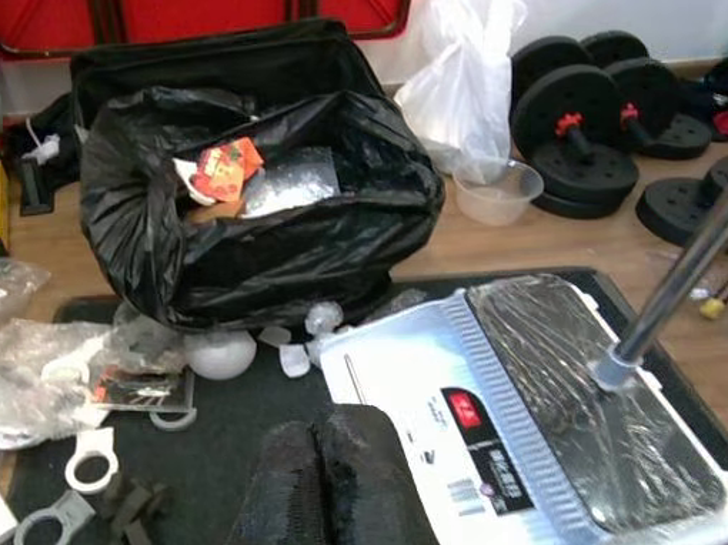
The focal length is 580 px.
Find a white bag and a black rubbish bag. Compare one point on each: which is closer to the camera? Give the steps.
White bag: at (456, 100), depth ≈ 115.1 cm
Black rubbish bag: at (220, 271), depth ≈ 76.7 cm
Depths: 76.7 < 115.1
Closer: black rubbish bag
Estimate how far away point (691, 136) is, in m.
1.263
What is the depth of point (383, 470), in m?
0.075
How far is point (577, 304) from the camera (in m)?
0.499
